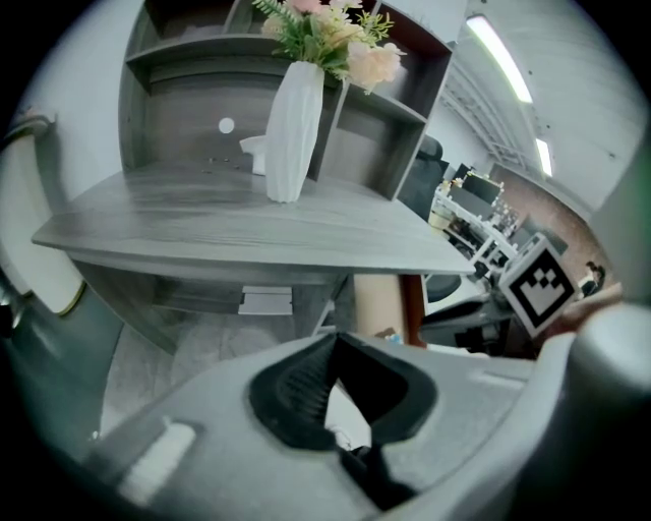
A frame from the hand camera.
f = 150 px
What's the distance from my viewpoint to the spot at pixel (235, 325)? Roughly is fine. 27 in
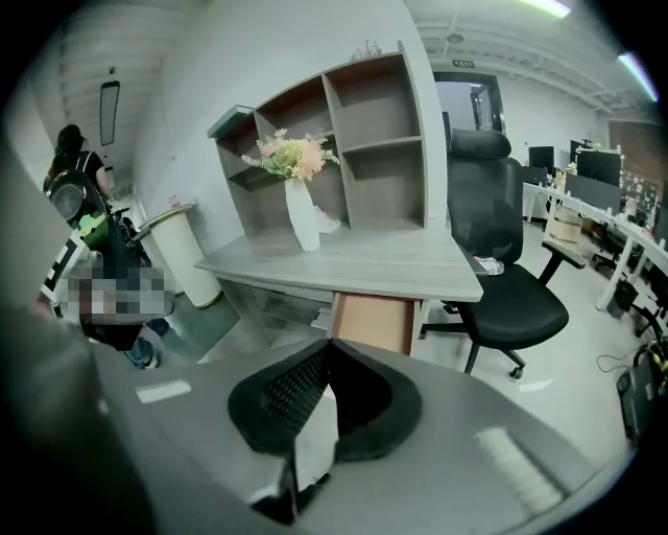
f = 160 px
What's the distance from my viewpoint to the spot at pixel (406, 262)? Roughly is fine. 13 in
